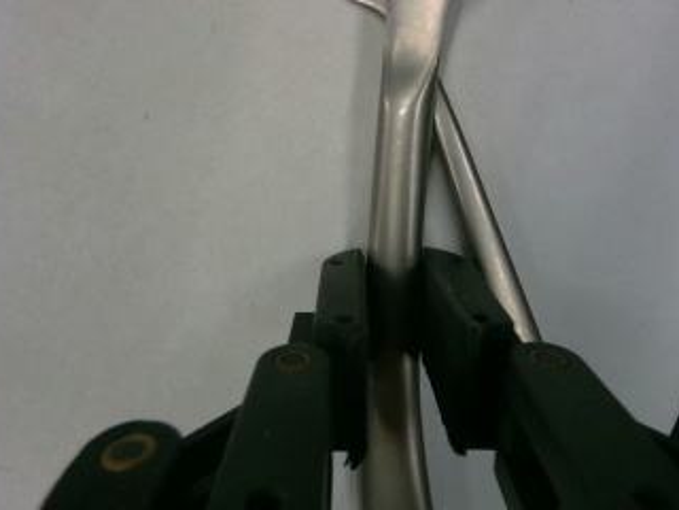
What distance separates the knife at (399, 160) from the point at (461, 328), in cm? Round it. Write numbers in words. Four centimetres
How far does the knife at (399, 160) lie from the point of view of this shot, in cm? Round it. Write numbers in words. Nine centimetres
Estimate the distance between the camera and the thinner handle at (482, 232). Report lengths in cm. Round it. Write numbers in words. Ten centimetres
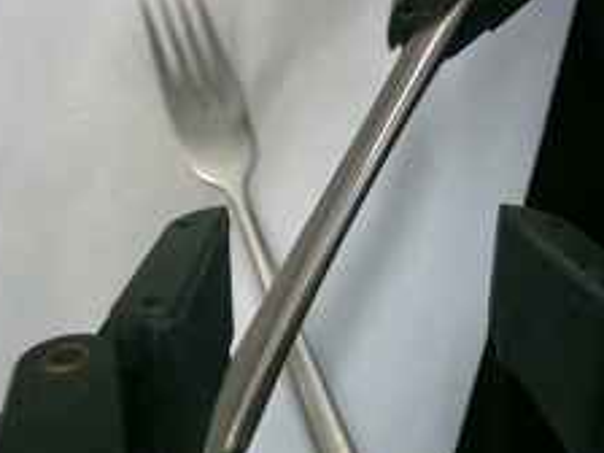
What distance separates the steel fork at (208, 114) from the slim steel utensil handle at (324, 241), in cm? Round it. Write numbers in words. Nine centimetres
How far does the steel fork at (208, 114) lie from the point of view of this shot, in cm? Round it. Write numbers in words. Nineteen centimetres
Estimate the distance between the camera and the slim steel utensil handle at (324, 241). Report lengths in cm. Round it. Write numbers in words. Twelve centimetres
